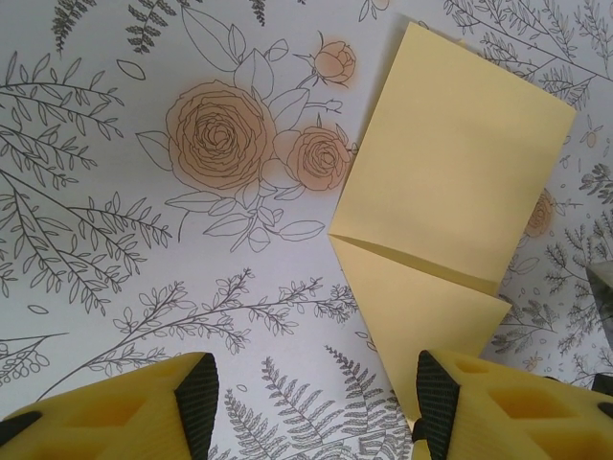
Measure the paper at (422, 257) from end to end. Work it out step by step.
Real span ≈ 15.5 cm
Endpoints: (382, 361), (497, 66)
Apparent span = √((497 − 382)² + (361 − 66)²) = 317 px
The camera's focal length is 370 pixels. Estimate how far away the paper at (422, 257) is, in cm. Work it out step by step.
Depth = focal length × real span / apparent span = 370 × 15.5 / 317 = 18.1 cm
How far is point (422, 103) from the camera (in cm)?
17.1
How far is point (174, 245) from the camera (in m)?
0.136
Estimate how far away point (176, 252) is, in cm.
13.7
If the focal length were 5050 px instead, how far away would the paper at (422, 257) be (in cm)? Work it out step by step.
Depth = focal length × real span / apparent span = 5050 × 15.5 / 317 = 246.9 cm
